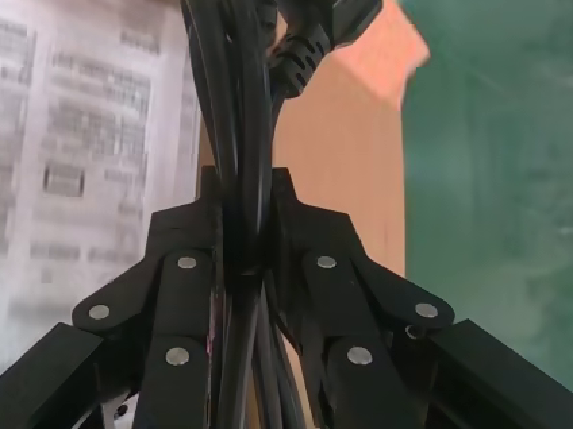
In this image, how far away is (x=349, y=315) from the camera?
0.325 ft

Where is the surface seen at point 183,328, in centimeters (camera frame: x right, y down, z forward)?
(-1.6, 1.8, 9.3)

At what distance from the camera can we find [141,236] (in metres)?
0.267

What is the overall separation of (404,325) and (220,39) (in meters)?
0.073

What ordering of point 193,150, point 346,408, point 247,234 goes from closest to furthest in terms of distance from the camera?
1. point 346,408
2. point 247,234
3. point 193,150

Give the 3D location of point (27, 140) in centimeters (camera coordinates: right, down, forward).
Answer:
(-10.2, -2.9, 22.1)

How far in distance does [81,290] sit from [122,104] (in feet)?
0.276

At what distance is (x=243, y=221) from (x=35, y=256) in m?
0.132

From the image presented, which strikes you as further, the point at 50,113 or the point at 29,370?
the point at 50,113

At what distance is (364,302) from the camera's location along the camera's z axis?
0.102 meters

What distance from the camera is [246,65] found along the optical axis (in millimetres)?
130

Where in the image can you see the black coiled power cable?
[249, 41]

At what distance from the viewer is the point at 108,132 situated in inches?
9.92

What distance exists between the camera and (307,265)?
111 mm

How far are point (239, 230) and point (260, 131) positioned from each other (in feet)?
0.072

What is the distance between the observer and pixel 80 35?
238 mm

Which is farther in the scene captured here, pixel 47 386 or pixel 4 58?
pixel 4 58

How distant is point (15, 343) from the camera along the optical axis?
8.60 inches
